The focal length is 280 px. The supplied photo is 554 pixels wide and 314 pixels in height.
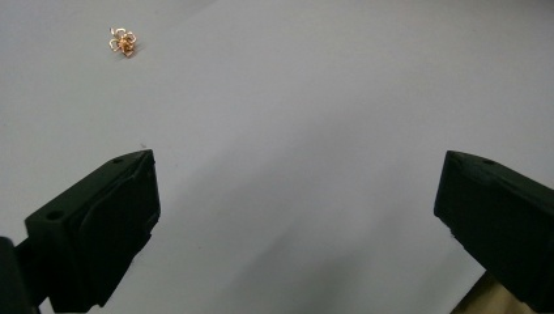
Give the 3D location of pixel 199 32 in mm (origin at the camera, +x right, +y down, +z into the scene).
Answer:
(-59, -94, 213)

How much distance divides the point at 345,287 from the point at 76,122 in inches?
7.59

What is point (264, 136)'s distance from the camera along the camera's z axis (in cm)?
16.8

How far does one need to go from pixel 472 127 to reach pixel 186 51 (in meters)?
0.19

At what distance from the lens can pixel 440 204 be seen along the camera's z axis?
90 mm

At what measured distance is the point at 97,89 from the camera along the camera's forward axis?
198mm

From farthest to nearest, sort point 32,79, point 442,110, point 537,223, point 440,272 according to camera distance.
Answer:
point 32,79 > point 442,110 > point 440,272 > point 537,223

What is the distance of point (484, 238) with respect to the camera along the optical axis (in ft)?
0.25

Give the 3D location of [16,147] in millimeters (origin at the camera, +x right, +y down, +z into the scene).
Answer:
(-169, -7, 183)

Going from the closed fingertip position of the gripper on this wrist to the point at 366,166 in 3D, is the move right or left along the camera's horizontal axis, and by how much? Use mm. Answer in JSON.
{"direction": "right", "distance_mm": 39}

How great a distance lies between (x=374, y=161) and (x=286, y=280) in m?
0.08

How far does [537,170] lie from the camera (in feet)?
0.47

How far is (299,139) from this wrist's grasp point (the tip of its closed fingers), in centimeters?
5.5

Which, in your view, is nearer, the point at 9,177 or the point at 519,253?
the point at 519,253

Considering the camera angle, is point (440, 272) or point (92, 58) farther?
point (92, 58)

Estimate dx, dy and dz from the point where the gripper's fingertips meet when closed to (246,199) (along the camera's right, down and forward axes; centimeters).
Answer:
(-2.6, 2.1, 4.1)

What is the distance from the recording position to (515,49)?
17.9 centimetres

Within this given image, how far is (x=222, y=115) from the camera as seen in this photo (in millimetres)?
177

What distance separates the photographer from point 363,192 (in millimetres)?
148

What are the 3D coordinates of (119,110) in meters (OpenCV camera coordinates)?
(-0.105, -0.031, 0.188)

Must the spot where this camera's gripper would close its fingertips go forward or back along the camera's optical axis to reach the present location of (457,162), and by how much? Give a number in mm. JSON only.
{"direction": "back", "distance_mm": 30}

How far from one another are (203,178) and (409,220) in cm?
11.1

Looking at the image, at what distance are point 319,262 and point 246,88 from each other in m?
0.12

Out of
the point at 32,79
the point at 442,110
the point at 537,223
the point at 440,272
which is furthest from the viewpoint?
the point at 32,79

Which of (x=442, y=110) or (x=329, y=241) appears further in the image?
(x=442, y=110)

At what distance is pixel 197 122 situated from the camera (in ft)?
0.58

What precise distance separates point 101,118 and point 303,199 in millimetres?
143
